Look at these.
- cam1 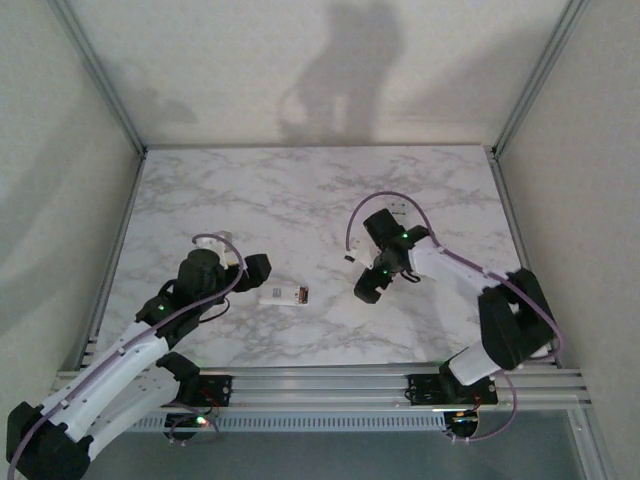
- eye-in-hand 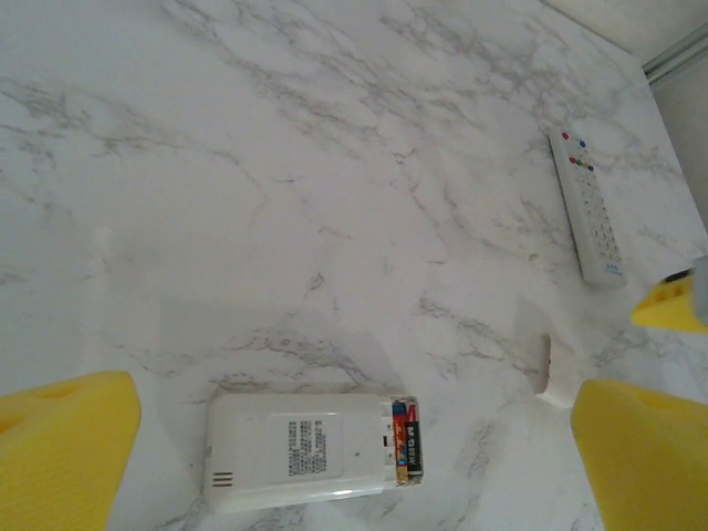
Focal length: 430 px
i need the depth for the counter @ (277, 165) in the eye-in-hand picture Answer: 0.289 m.
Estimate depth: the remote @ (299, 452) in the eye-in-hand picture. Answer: 0.218 m.
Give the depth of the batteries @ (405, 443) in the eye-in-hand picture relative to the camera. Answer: 0.255 m.
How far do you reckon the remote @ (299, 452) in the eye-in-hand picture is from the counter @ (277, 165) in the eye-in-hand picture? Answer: 0.177 m.
